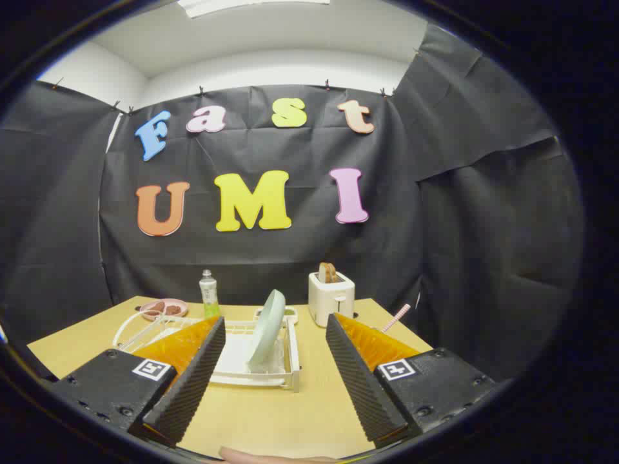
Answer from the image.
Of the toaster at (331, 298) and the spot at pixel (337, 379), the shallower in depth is the spot at pixel (337, 379).
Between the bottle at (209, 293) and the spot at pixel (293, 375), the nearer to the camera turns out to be the spot at pixel (293, 375).
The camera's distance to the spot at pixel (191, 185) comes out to 85cm.
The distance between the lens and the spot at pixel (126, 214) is 77cm.
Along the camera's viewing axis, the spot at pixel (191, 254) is 84cm out.
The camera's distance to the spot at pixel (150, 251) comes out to 80cm.
